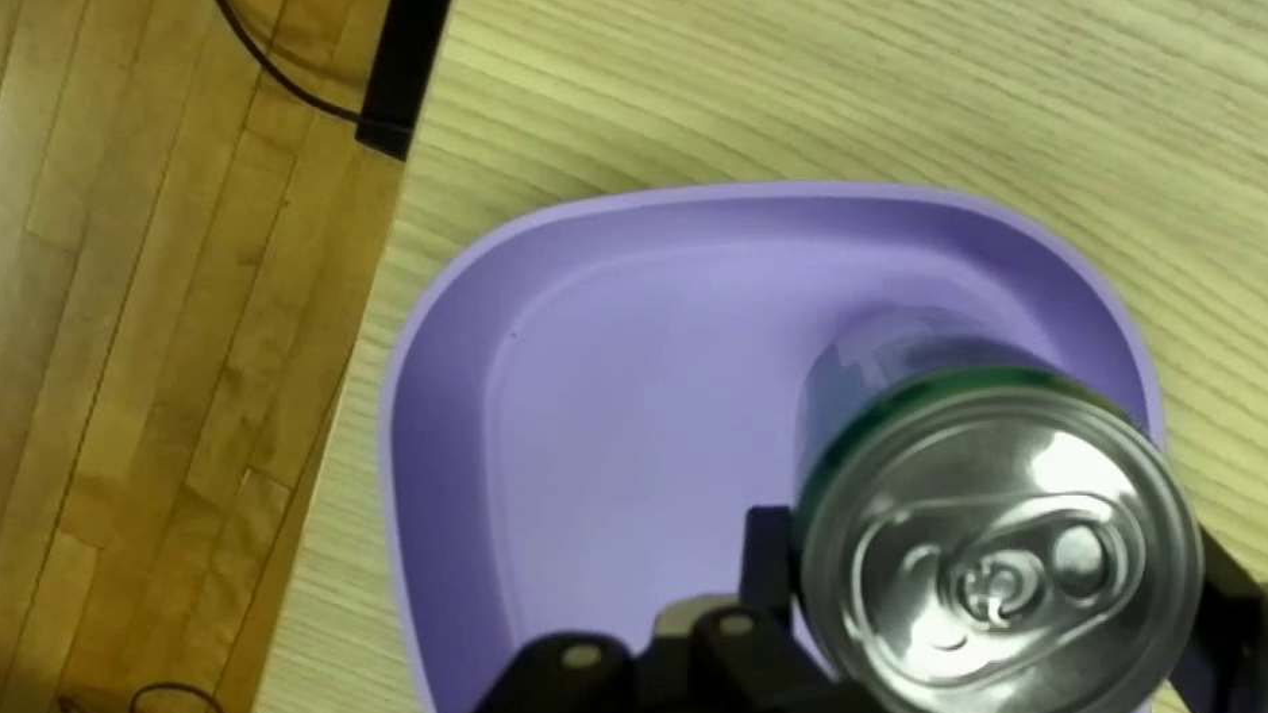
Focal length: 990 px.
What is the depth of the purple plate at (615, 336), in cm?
22.7
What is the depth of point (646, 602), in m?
0.27
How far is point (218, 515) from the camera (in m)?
1.10
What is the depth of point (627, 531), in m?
0.27
